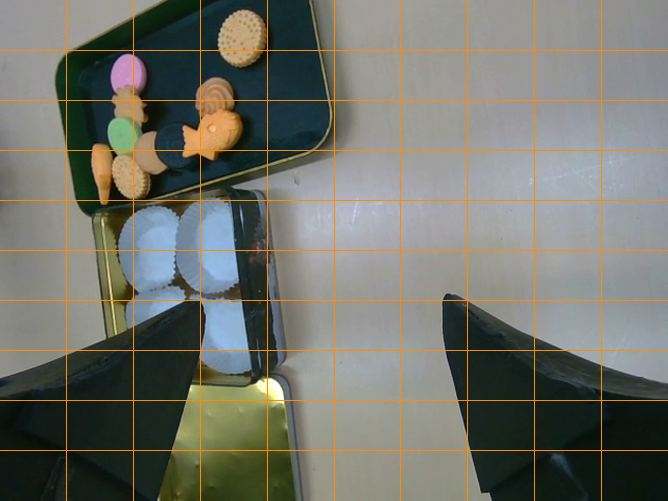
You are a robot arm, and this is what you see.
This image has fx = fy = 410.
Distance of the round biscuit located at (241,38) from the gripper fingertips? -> 31.7 centimetres
